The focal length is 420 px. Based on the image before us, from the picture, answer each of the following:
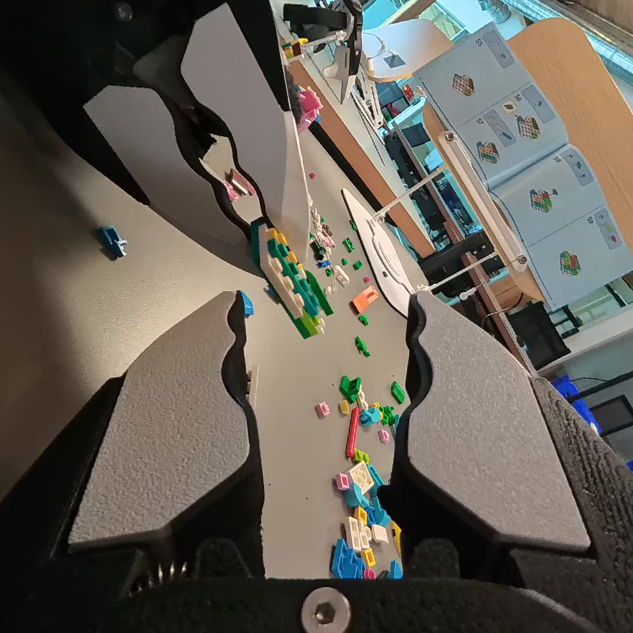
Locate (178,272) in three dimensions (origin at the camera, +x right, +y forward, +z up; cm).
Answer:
(-7.0, 22.1, 2.2)

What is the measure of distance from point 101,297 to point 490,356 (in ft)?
0.488

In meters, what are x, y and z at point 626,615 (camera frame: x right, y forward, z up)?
(0.039, 0.051, -0.038)

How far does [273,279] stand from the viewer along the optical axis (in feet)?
0.477

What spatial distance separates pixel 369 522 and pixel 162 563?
207 millimetres

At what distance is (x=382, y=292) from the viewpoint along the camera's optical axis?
0.543 metres

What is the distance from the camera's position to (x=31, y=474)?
70 millimetres

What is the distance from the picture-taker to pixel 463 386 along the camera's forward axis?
8.6 cm

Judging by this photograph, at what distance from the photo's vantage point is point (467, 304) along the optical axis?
203.0 centimetres

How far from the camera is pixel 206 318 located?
108 millimetres

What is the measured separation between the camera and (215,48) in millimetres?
151

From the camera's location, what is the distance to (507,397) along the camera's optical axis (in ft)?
0.274

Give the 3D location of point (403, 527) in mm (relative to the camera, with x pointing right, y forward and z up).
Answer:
(16, 77, -39)

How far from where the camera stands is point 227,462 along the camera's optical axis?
72mm

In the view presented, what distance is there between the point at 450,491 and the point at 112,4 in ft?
0.595

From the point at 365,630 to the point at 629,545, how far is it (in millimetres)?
41

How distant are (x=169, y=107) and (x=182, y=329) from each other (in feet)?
0.316
